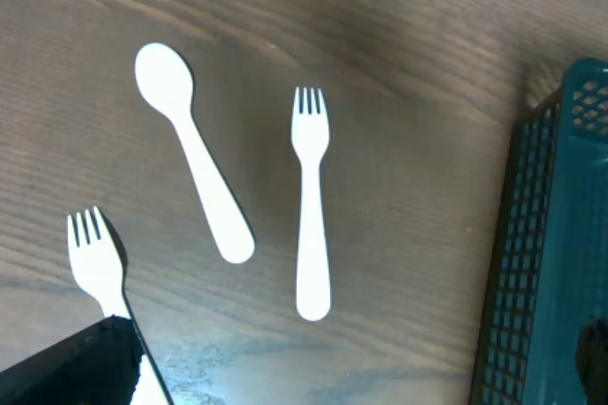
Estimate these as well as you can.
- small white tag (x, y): no small white tag visible
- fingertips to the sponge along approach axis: sponge not found
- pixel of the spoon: (193, 155)
